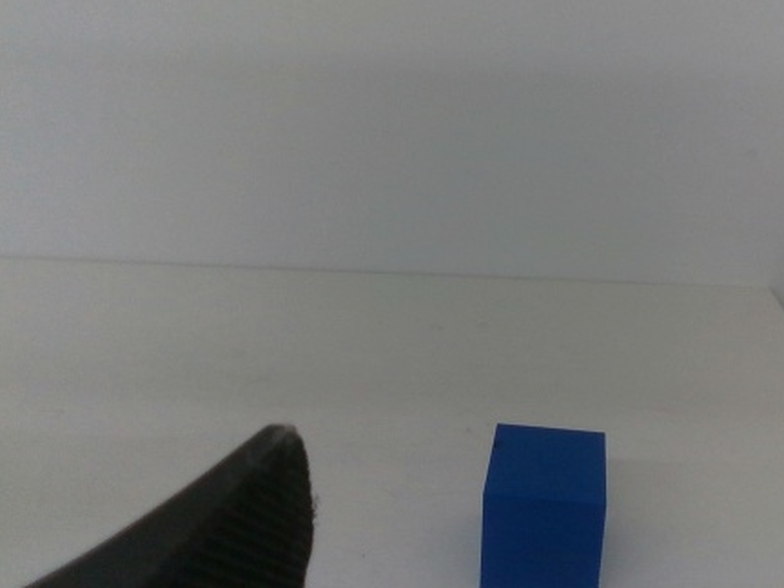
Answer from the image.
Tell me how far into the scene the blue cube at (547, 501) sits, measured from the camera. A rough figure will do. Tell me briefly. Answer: The blue cube at (547, 501) lies at roughly 32 cm from the camera.
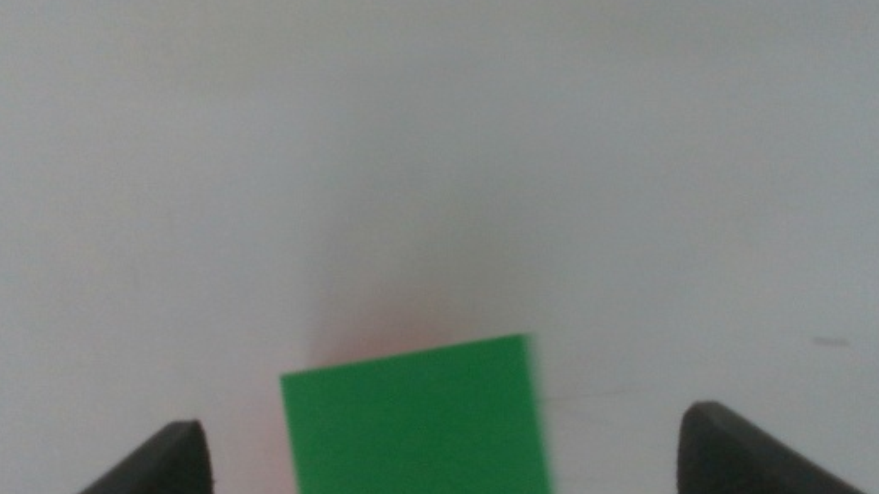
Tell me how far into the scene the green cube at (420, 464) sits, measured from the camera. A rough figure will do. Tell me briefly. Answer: The green cube at (420, 464) lies at roughly 14 cm from the camera.
